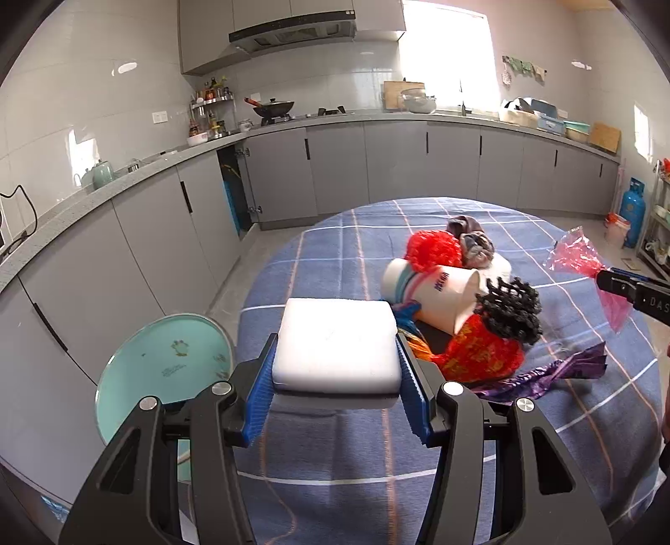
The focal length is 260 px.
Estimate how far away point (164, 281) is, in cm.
81.0
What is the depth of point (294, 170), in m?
1.67
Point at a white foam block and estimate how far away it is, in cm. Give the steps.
Pixel: (337, 346)
Opposite edges: (277, 345), (397, 347)
Size in the image = sqrt((397 - 277)^2 + (347 - 345)^2) = 120 px
Actual size: about 5.3 cm
Depth = focal length * actual size / size in the image = 260 * 5.3 / 120 = 11.5 cm
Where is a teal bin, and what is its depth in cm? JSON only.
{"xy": [163, 361], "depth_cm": 31.9}
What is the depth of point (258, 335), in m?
0.24
